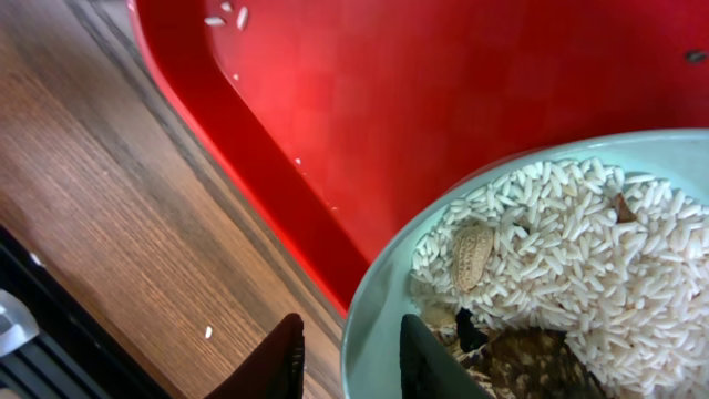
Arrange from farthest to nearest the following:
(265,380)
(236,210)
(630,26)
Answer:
(236,210), (630,26), (265,380)

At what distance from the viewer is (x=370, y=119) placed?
113 mm

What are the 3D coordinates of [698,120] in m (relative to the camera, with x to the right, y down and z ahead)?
(0.092, -0.021, 0.094)

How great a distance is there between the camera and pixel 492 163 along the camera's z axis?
10.9 centimetres

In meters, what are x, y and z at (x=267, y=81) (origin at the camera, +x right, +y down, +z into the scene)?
(-0.027, -0.038, 0.117)

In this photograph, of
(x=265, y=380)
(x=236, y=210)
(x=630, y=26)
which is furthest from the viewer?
(x=236, y=210)

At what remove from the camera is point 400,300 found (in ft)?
0.371

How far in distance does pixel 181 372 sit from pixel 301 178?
0.128 meters

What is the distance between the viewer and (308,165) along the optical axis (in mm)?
123

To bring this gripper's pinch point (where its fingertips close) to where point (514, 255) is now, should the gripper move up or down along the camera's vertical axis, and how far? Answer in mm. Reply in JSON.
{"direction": "up", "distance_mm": 19}

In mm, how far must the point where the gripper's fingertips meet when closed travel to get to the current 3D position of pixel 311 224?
39

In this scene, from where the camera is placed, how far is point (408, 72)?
0.106 metres

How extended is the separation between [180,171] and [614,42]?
0.145 metres

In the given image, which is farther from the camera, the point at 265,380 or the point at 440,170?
the point at 440,170

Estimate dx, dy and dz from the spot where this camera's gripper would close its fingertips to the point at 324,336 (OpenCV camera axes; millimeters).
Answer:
(-11, 23, 55)

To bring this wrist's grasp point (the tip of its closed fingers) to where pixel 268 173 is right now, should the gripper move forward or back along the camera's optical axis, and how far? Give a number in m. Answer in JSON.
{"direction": "forward", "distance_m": 0.023}

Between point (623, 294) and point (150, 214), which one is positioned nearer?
point (623, 294)

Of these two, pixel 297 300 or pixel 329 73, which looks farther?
pixel 297 300

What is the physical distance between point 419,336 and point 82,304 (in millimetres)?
180

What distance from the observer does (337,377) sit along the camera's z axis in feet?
0.511

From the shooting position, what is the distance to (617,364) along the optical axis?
9.6cm

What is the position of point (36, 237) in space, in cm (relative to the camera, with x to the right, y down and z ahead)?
(-14.9, 1.9, 16.9)

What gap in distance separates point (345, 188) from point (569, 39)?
0.253ft

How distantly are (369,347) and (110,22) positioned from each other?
0.455 feet

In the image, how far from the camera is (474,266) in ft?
0.344

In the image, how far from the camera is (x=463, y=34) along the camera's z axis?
0.327 ft

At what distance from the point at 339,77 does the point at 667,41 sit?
0.283ft
